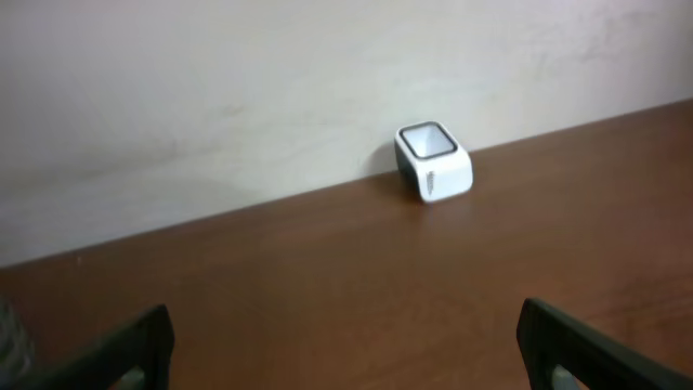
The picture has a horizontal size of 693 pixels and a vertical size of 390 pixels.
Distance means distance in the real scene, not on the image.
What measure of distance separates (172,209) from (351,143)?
33.6 cm

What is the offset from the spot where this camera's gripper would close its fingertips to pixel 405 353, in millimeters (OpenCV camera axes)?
(55, 115, 235)

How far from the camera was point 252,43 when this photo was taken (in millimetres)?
529

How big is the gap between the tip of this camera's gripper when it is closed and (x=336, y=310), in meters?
0.31

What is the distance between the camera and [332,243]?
0.50 meters

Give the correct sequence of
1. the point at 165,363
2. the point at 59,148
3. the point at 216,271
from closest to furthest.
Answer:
the point at 165,363, the point at 216,271, the point at 59,148

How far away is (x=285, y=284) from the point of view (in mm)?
443

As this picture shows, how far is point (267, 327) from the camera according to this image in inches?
15.16

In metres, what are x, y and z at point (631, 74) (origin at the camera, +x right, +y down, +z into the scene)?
(0.560, -0.239, 0.685)

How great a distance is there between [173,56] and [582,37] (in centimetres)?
69.6

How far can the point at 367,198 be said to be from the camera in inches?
23.39

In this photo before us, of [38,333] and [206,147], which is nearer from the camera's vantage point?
[38,333]

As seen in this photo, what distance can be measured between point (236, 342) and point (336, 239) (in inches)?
7.55

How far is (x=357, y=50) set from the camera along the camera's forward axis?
22.17 inches

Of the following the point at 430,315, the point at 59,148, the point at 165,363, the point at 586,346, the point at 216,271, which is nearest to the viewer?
the point at 586,346

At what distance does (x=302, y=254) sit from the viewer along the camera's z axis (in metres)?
0.49

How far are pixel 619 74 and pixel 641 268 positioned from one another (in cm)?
49.2

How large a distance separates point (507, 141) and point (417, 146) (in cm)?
24.7

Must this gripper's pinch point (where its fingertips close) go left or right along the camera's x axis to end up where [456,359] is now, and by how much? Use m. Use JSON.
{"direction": "right", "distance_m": 0.100}

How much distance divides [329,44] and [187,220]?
39.0 centimetres

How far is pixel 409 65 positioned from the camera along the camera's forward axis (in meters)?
0.59

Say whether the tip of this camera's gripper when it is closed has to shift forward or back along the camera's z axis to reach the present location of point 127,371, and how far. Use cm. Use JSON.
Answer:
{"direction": "back", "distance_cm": 1.8}

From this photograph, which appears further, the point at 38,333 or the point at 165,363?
the point at 38,333

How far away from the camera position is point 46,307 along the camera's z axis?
47.9 centimetres

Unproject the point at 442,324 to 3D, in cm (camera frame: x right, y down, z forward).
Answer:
(9.5, 13.0, 35.3)

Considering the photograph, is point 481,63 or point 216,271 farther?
point 481,63

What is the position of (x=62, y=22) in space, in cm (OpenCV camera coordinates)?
(-38.6, -23.5, 47.1)
